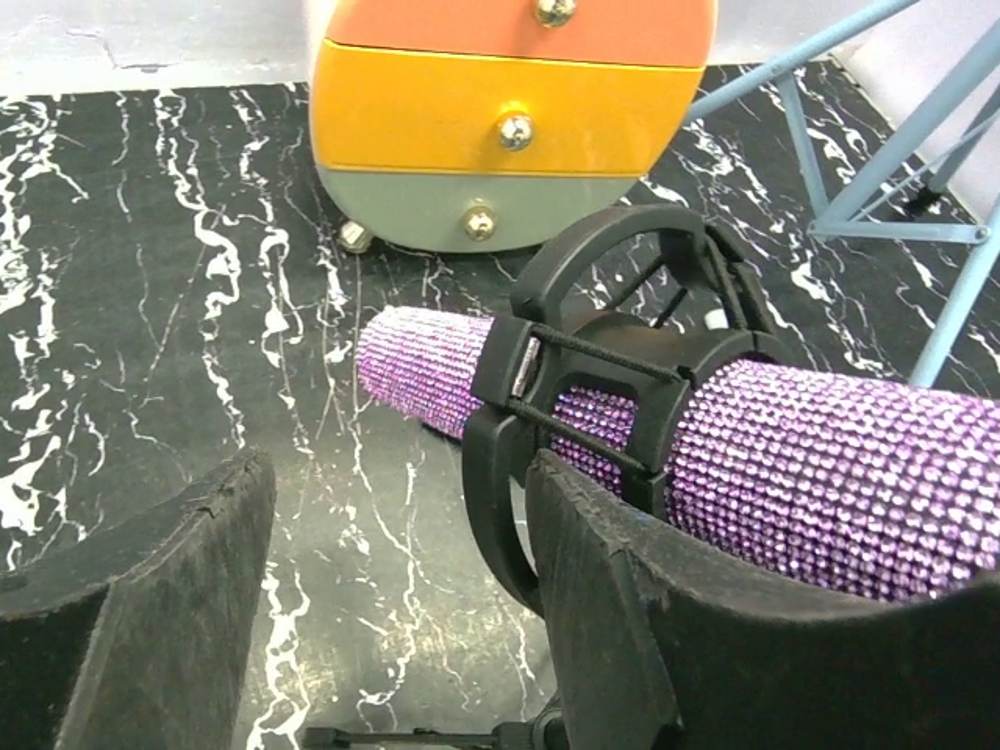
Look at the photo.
> Fingertips: closer than 5.3 cm to the purple microphone? (Y/N)
N.
